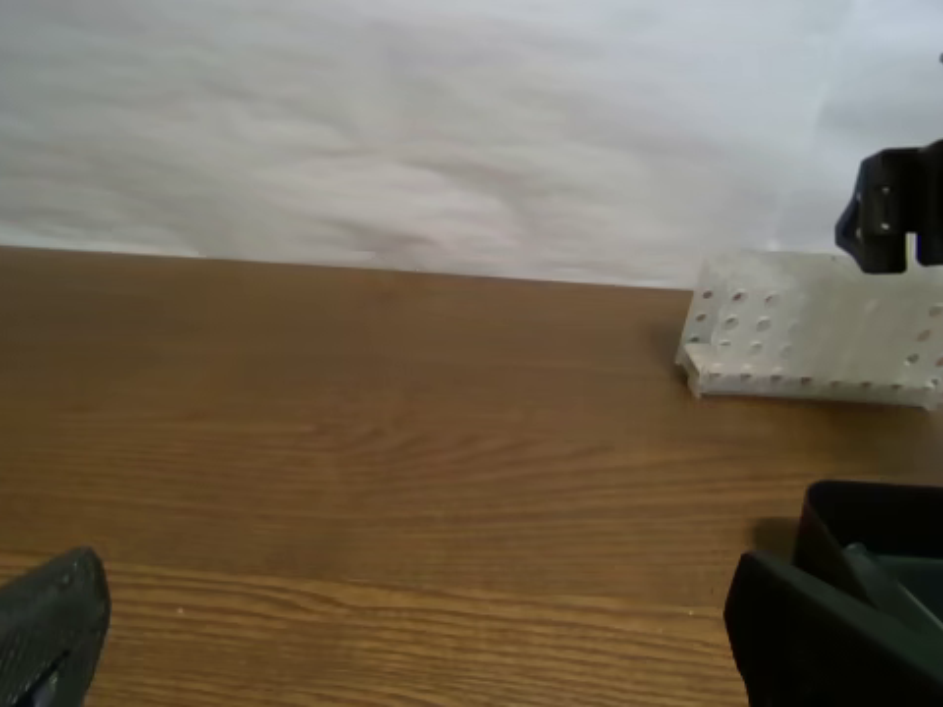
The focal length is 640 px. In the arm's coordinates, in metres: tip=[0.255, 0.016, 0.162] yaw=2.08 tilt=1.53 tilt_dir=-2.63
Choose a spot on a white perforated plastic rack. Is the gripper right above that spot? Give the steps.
White perforated plastic rack: at (804, 330)
Spot straight below the gripper: below the image
Offset right in the image ≈ 0.254 m
Offset up in the image ≈ 0.343 m
Image right, in the arm's axes = (cos(yaw), sin(yaw)) = (cos(2.08), sin(2.08)) = (-0.487, 0.873)
Image up, in the arm's axes = (-sin(yaw), cos(yaw)) = (-0.873, -0.487)
Move = offset right × image right + offset up × image up = 0.254 × (-0.487, 0.873) + 0.343 × (-0.873, -0.487) = (-0.423, 0.055) m
Target = tip + move = (0.255, 0.016) + (-0.423, 0.055) = (-0.168, 0.071) m
Distance to move = √((-0.423)² + 0.055²) = 0.427 m
Lined up (within 0.02 m)? 0.427 ≥ 0.02, so no
